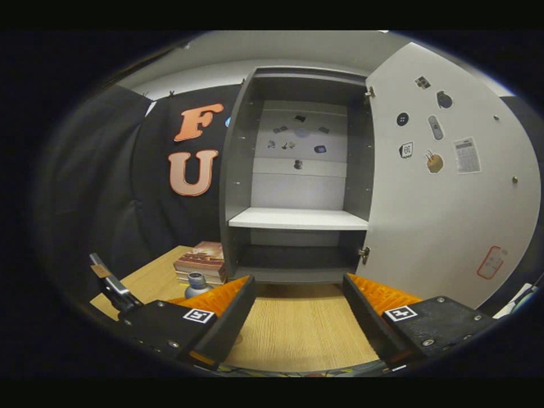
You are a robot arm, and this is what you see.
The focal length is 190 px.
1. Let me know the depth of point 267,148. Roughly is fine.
33 centimetres
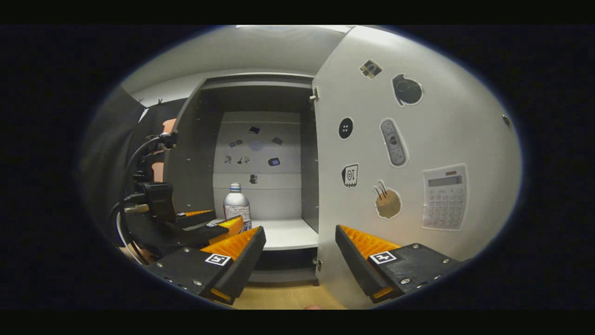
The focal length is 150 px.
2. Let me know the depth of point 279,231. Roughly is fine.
21 centimetres
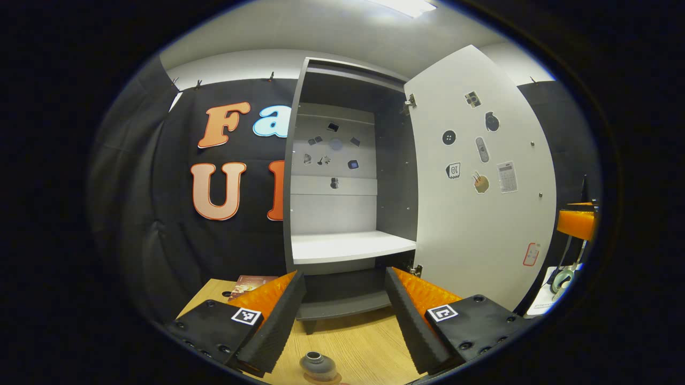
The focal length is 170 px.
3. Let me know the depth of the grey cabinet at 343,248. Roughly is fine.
42 centimetres
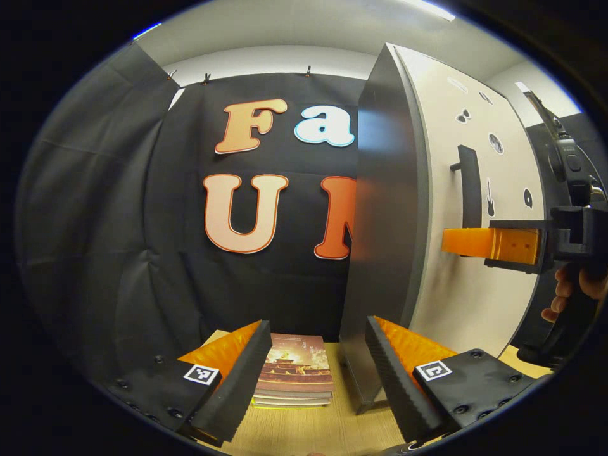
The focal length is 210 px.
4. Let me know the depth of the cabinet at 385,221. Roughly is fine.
32 centimetres
